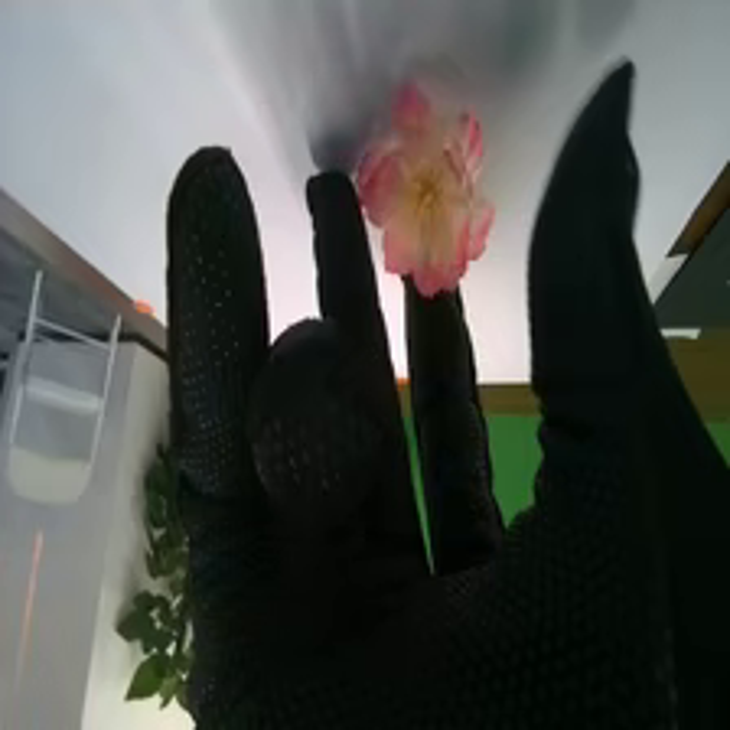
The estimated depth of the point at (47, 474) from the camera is 2.345 m.
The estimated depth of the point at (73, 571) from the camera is 2.356 m.
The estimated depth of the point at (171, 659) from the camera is 2.643 m.
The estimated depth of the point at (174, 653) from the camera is 2.656 m.
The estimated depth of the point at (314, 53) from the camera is 0.109 m.
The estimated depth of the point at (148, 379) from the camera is 2.670 m.
